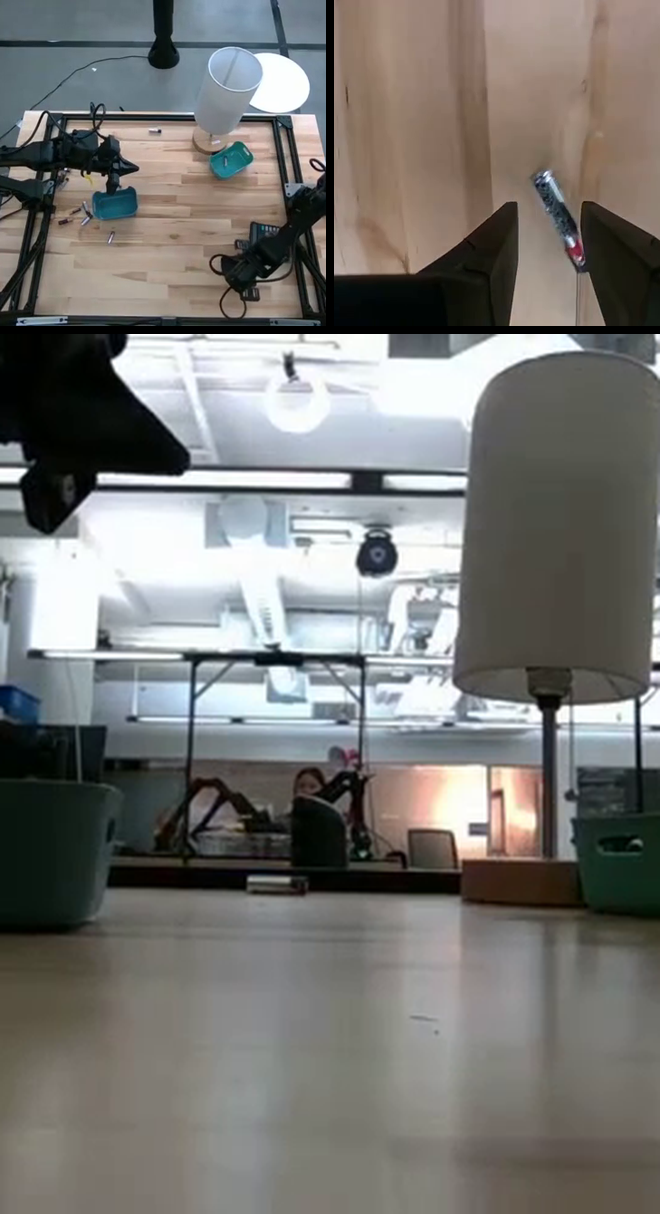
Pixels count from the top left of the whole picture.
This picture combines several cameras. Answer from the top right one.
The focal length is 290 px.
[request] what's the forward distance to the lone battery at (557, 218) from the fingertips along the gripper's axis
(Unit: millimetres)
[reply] Around 6 millimetres.
